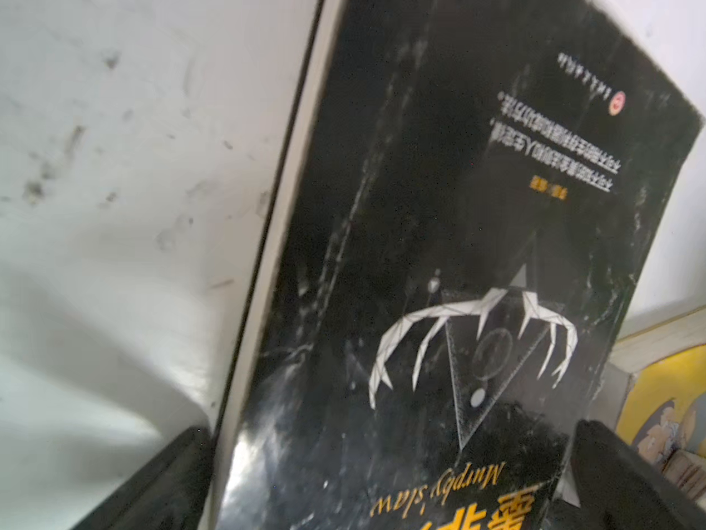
How far forward, along the gripper's axis, is the book located at (493, 135) from the tips of the jaws? Round it. Reply in plain English.
Answer:
3 cm forward.
Across and up/down, how far is the book located at (493, 135) from where the TCP is pointing? Round it. Reply in plain English.
Answer:
Shift 2 cm to the right and 7 cm up.
